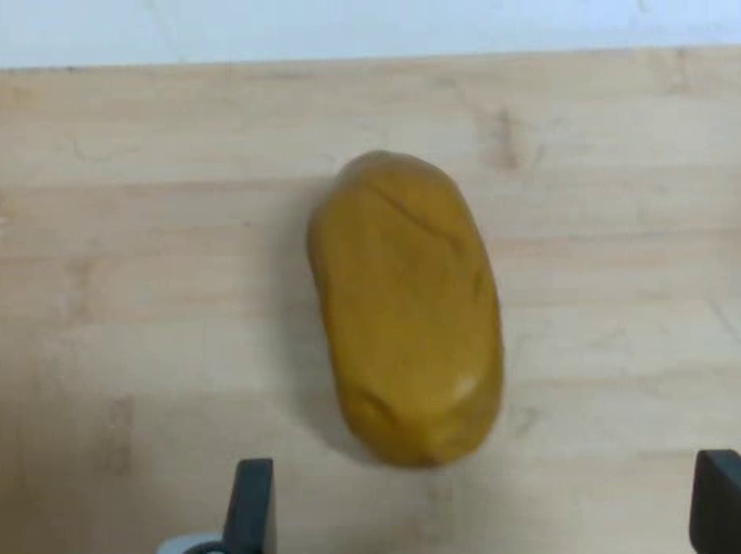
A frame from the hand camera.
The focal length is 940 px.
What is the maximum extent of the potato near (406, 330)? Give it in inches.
close to 4 inches
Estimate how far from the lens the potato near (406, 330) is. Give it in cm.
Approximately 25 centimetres.
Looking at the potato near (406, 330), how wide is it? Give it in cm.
I'd say 5 centimetres.
